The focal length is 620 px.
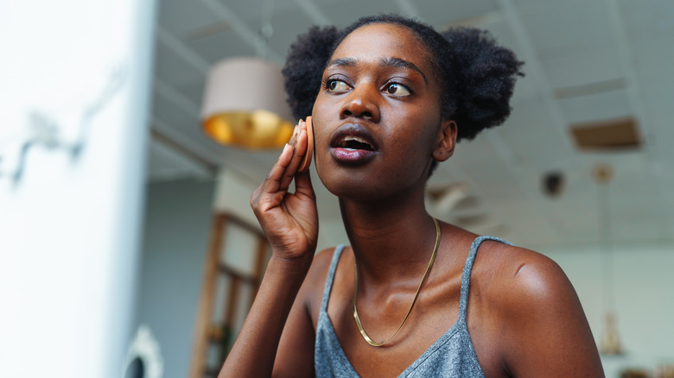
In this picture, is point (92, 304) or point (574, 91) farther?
point (574, 91)

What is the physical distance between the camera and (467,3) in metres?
3.43

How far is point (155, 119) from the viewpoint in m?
5.19

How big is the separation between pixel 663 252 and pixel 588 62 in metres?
4.46

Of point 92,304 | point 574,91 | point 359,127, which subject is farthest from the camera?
point 574,91

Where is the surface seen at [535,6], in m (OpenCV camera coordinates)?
(1.09, -1.01, 3.42)

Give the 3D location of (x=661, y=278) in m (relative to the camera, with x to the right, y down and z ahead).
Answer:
(3.86, 1.06, 7.37)

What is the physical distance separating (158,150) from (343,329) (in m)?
5.29

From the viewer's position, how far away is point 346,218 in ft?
3.06

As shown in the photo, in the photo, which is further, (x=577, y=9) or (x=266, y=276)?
(x=577, y=9)

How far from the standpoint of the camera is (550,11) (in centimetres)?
346

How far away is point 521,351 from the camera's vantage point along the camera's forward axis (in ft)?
2.51

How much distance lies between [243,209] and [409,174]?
5.96 m

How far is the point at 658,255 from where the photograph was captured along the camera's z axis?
24.4 ft

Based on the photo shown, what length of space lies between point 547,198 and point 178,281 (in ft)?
12.5

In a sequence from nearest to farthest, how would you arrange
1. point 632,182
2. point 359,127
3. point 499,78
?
point 359,127 → point 499,78 → point 632,182

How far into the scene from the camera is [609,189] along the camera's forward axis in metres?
5.98

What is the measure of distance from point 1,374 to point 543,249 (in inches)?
317

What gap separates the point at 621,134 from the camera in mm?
4918

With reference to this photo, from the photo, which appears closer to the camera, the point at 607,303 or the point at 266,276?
the point at 266,276

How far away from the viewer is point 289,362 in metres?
1.01

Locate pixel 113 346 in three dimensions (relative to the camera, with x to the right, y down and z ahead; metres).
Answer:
(-0.17, 0.12, 0.47)

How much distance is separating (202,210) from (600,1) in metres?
4.35
